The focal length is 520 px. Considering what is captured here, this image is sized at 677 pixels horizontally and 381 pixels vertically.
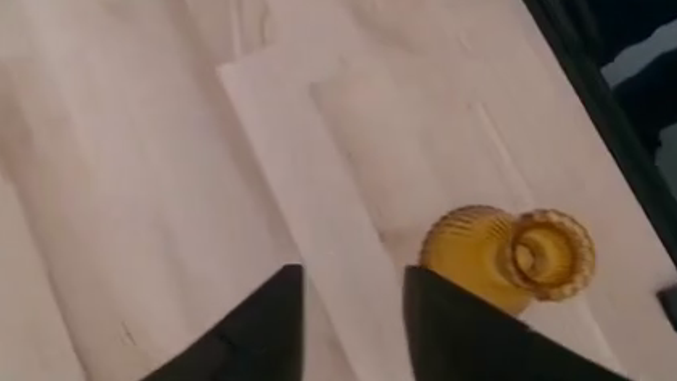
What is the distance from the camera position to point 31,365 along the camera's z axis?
11.06 inches

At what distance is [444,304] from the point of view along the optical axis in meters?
0.09

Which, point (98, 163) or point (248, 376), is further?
point (98, 163)

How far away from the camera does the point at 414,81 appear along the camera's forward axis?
12.92 inches

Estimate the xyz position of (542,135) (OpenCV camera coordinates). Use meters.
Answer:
(0.125, -0.033, 0.326)

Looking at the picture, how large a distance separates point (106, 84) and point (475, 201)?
0.24 metres

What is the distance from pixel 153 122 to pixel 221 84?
48mm

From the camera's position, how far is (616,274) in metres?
0.31

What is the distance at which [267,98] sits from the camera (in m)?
0.32

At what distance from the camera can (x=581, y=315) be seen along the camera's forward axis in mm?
306

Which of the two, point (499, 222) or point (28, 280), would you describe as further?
point (28, 280)

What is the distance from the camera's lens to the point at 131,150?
308mm

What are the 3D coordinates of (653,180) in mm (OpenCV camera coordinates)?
(192, -6, 326)

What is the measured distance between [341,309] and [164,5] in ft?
0.72

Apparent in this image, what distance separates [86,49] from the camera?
0.32 metres

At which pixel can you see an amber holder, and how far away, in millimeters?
[512,261], 227 millimeters

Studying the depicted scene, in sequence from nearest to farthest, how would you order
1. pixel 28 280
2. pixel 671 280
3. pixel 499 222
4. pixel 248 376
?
pixel 248 376 < pixel 499 222 < pixel 28 280 < pixel 671 280

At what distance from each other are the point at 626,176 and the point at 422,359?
0.28 meters
